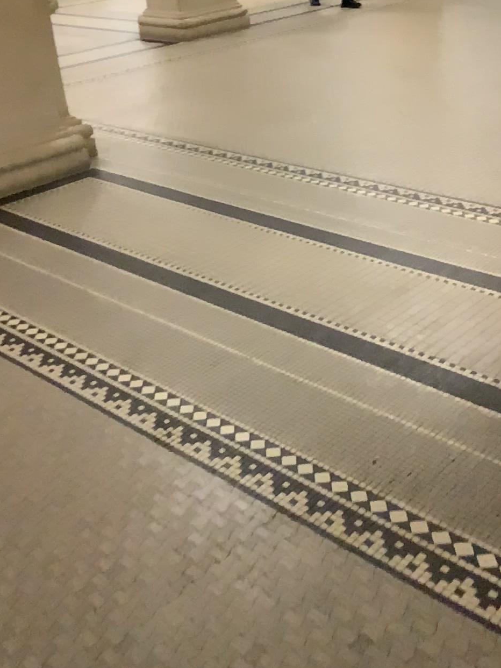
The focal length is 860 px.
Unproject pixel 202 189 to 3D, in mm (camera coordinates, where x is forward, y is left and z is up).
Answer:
(4479, 250, 755)

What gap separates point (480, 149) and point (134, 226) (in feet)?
6.50

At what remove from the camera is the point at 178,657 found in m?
1.88

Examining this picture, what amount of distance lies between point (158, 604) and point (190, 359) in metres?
1.10

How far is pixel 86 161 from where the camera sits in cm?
496

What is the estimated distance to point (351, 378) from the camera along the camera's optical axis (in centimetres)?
278

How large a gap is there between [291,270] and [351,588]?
1.77 metres

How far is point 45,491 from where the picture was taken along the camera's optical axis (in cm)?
240

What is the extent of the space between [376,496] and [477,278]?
1.35 metres

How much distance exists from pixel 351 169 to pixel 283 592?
299cm

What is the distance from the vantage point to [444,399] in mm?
2628

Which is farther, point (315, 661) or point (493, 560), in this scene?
point (493, 560)

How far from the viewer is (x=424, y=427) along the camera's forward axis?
8.21ft

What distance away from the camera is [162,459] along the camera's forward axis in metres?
2.49

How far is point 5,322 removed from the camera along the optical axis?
3320 mm

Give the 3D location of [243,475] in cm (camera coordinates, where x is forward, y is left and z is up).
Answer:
(239, 2, -38)

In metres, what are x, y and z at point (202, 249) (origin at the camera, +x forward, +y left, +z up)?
(3.80, 0.21, 0.37)

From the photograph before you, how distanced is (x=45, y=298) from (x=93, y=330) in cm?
39

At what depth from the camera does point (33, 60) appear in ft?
15.4
